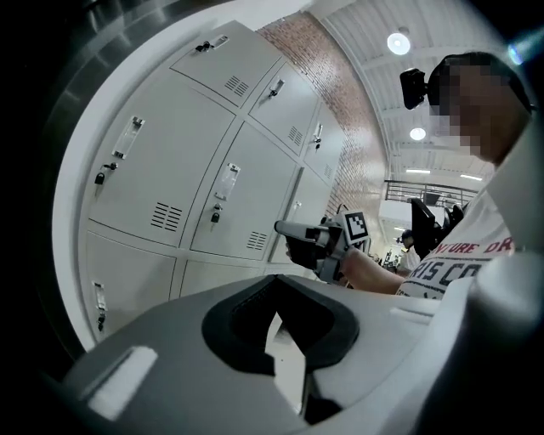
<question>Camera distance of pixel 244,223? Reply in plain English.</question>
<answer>The range from the camera to pixel 244,223 is 41.2 cm.</answer>
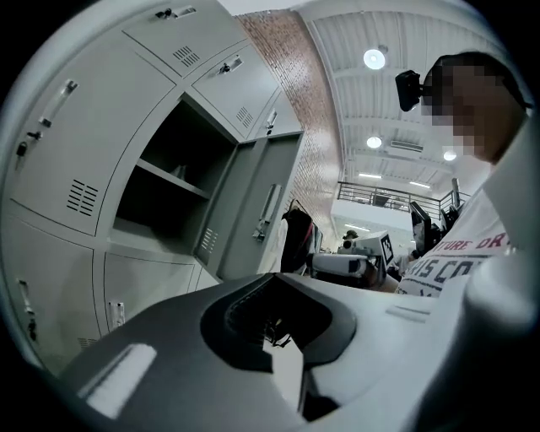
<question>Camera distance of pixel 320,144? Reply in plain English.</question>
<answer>The range from the camera to pixel 320,144 is 235.7 cm.</answer>
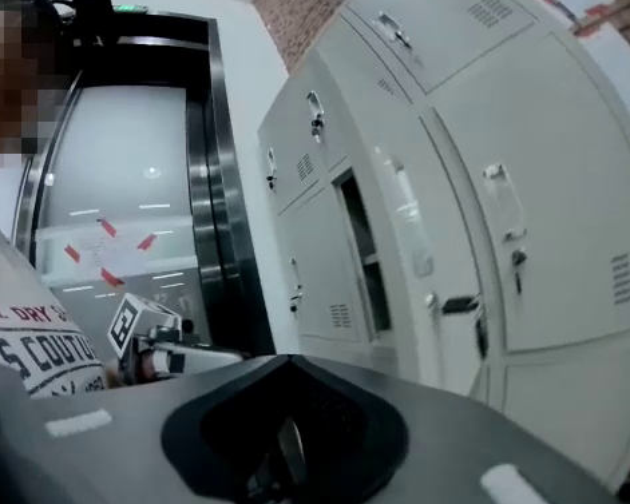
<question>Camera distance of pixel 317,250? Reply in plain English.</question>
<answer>The range from the camera to pixel 317,250 is 59.5 cm.</answer>
